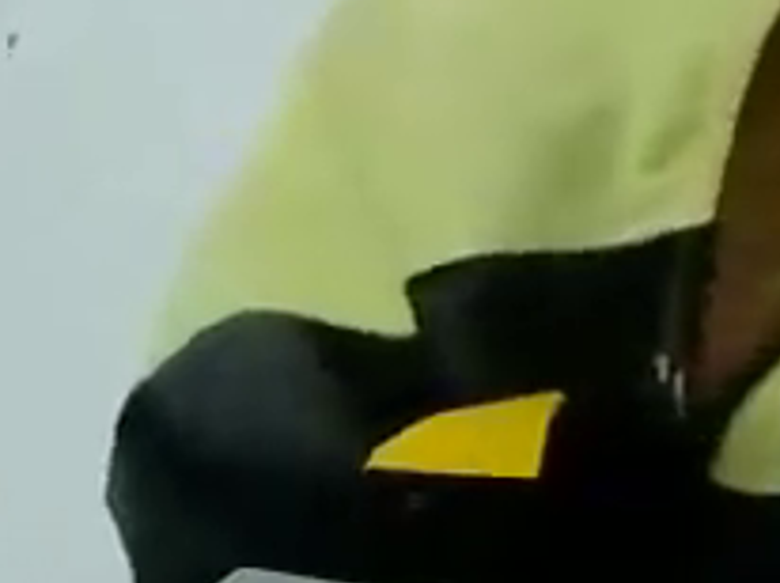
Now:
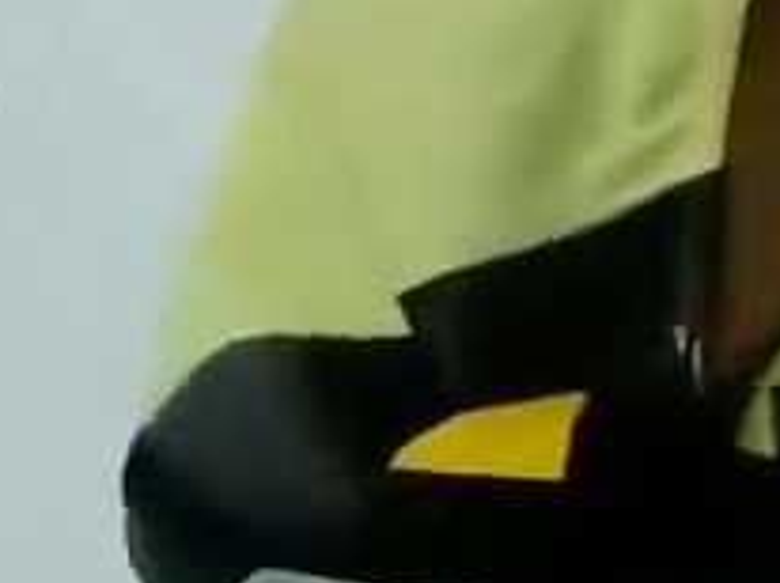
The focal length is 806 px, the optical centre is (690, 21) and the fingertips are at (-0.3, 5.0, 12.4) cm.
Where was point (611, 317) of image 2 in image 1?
[604, 342]
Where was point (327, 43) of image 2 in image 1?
[364, 59]
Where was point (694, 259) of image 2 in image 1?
[681, 298]
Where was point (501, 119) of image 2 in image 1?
[513, 152]
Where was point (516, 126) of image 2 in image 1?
[526, 161]
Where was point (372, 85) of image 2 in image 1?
[401, 105]
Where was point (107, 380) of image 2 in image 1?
[103, 335]
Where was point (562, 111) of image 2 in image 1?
[570, 153]
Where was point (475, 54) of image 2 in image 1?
[497, 87]
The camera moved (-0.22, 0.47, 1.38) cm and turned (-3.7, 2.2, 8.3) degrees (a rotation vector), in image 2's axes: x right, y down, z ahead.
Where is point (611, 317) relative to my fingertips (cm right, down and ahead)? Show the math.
Same point in image 1: (604, 342)
Lens distortion: too large to triangulate
Depth ≈ 12.7 cm
Right of the camera ≈ -1.3 cm
Down from the camera ≈ 4.9 cm
Offset = (right, down, depth) - fingertips = (-1.3, 4.9, 12.7) - (-0.3, 5.0, 12.4) = (-1.0, -0.1, 0.3) cm
Between the fingers? yes
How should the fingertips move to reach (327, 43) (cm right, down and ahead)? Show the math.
Same point in image 1: (364, 59)
Lens distortion: too large to triangulate
Depth ≈ 17.9 cm
Right of the camera ≈ -8.7 cm
Down from the camera ≈ 0.5 cm
Offset = (right, down, depth) - fingertips = (-8.7, 0.5, 17.9) - (-0.3, 5.0, 12.4) = (-8.4, -4.5, 5.5) cm
Between the fingers? no
